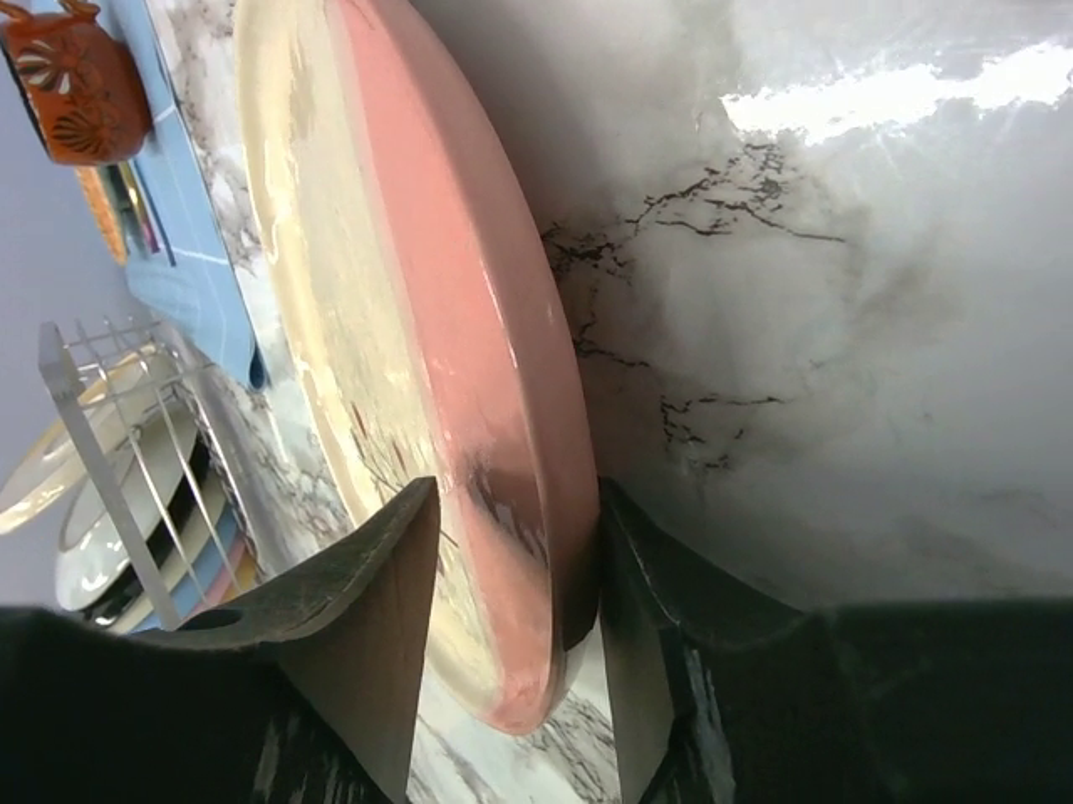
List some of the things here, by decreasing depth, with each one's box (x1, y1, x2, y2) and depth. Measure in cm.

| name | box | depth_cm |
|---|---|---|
| white plate | [107, 476, 238, 633] | 55.5 |
| white plate | [55, 405, 198, 611] | 54.9 |
| white plate | [0, 345, 171, 534] | 51.8 |
| metal dish rack | [39, 318, 257, 630] | 50.6 |
| blue cloth | [99, 0, 267, 389] | 50.4 |
| brown clay mug | [0, 0, 153, 166] | 36.4 |

